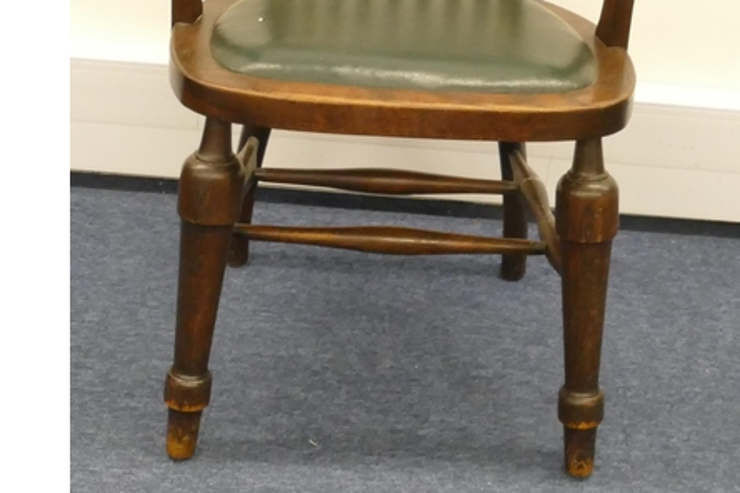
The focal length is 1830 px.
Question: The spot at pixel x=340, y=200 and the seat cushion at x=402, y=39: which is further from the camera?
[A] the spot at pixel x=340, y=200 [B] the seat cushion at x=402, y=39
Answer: [A] the spot at pixel x=340, y=200

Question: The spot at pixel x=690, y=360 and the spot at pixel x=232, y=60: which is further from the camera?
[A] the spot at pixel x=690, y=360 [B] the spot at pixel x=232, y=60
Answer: [A] the spot at pixel x=690, y=360

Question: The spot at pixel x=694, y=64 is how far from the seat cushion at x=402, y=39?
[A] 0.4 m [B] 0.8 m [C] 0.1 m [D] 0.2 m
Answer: [B] 0.8 m

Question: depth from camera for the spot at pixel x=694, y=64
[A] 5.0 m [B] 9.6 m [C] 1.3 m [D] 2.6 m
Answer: [D] 2.6 m

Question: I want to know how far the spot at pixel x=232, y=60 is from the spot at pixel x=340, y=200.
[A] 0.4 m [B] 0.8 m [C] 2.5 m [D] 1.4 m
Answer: [B] 0.8 m

